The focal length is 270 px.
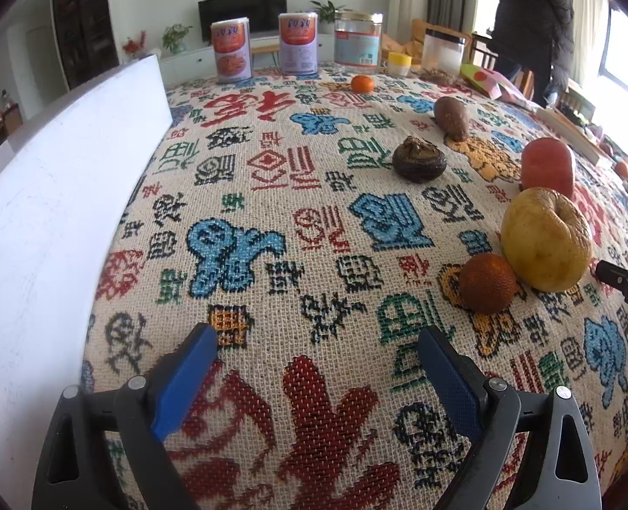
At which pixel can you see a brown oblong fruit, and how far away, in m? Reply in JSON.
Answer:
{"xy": [451, 117], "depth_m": 0.223}

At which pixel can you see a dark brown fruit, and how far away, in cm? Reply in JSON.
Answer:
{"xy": [418, 159], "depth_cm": 17.1}

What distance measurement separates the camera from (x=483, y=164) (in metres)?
0.210

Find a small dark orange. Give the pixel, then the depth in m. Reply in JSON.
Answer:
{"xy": [486, 281], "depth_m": 0.106}

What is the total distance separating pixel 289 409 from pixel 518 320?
5.08 inches

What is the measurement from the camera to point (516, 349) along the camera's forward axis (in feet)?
0.340

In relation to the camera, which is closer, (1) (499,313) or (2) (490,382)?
(2) (490,382)

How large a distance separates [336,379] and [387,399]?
0.024 metres

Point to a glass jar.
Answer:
(358,43)

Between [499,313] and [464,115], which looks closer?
[499,313]

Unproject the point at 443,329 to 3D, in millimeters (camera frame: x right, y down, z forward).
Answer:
(63, 36, 115)

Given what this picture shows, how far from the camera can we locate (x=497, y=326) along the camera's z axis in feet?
0.374

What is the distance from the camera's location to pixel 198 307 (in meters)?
0.122

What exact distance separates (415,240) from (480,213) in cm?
6.6

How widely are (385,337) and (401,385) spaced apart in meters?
0.024

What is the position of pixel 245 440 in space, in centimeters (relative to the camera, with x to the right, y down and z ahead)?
(-2.8, 7.5, 8.5)

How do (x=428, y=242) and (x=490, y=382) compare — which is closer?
(x=490, y=382)

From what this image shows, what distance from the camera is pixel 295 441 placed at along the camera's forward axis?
8.6cm

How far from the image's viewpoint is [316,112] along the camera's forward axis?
0.871 ft

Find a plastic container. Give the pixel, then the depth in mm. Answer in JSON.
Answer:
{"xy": [443, 50], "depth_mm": 354}

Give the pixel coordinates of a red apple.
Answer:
[549,166]

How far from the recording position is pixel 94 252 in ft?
0.416

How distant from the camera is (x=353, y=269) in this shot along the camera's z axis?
5.42 inches
